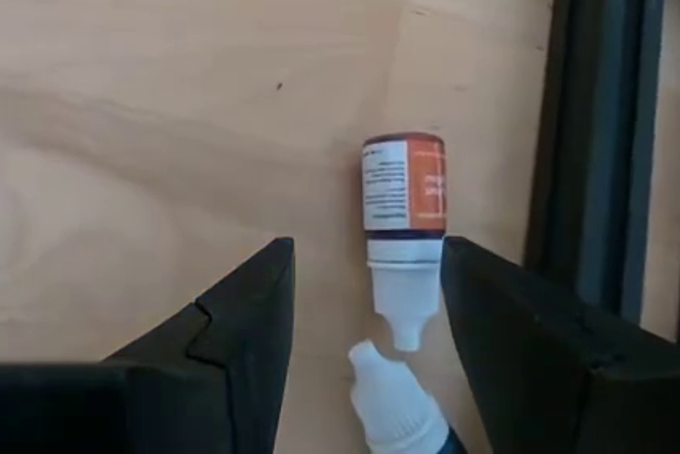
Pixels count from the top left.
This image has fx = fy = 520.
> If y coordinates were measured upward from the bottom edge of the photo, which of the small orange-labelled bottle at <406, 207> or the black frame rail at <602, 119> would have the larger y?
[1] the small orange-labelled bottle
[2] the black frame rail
2
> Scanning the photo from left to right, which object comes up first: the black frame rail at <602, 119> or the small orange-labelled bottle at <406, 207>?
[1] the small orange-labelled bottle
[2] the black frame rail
1
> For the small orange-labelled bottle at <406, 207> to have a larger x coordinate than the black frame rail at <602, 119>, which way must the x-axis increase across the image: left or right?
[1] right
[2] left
2
